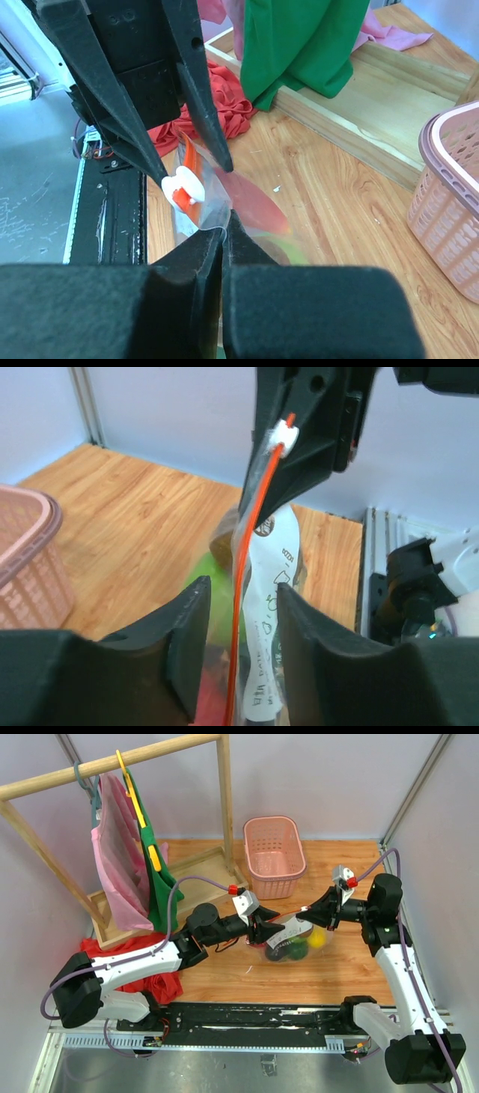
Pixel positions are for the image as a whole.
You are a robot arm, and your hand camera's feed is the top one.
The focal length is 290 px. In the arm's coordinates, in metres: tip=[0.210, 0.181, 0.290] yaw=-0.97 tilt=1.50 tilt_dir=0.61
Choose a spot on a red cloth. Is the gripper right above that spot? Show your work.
Red cloth: at (225, 112)
Where the gripper would land: (258, 321)
Offset right in the picture ≈ -0.045 m
Offset up in the picture ≈ 0.352 m
Picture right, in the arm's axes = (cos(yaw), sin(yaw)) = (cos(-0.97), sin(-0.97)) = (0.565, -0.825)
Picture up, in the arm's axes = (-sin(yaw), cos(yaw)) = (0.825, 0.565)
Move = offset right × picture right + offset up × picture up = -0.045 × (0.565, -0.825) + 0.352 × (0.825, 0.565) = (0.265, 0.236) m
New position = tip + move = (0.210, 0.181) + (0.265, 0.236) = (0.475, 0.417) m
Length of the move = √(0.265² + 0.236²) = 0.355 m
Lined up (within 0.02 m)? 0.355 ≥ 0.02, so no
